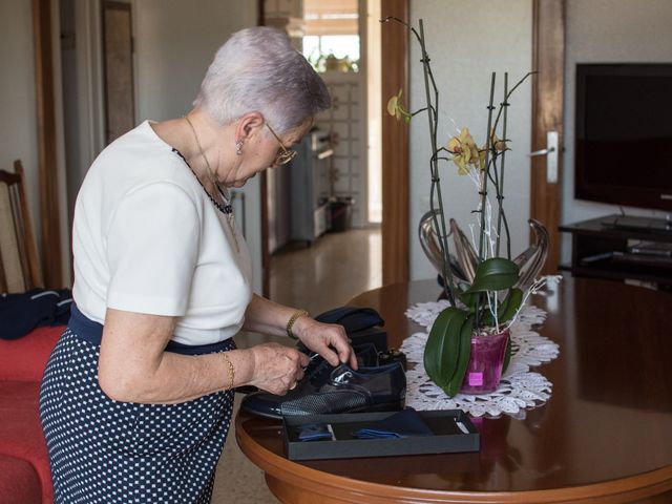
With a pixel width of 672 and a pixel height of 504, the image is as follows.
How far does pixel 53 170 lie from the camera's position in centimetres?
473

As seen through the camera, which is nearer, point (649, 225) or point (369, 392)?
point (369, 392)

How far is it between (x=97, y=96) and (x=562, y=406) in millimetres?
3868

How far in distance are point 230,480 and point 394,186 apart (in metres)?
2.05

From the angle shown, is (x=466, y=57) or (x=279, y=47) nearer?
(x=279, y=47)

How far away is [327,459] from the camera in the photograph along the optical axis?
165cm

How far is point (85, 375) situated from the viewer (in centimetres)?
170

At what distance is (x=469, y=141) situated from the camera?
2066 mm

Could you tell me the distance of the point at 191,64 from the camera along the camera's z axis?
548cm

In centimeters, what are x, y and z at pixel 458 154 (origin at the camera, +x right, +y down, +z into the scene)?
(25, -20, 207)

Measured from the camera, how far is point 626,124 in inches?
182

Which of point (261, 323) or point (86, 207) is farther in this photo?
point (261, 323)

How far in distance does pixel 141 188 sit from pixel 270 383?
1.31 ft

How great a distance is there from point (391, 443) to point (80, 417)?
516 mm

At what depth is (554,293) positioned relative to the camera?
308 centimetres

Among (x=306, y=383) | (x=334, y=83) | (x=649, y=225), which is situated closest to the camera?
(x=306, y=383)

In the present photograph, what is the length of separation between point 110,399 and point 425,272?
3716 millimetres

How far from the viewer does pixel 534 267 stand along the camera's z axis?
250cm

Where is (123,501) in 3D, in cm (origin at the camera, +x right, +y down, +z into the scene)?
(-36, 42, 173)

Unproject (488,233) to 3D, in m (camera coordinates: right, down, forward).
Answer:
(0.31, -0.04, 2.12)

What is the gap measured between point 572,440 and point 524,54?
3402mm

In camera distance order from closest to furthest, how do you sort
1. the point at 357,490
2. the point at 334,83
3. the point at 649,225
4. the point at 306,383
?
the point at 357,490 < the point at 306,383 < the point at 649,225 < the point at 334,83

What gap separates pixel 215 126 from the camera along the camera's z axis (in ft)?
5.59
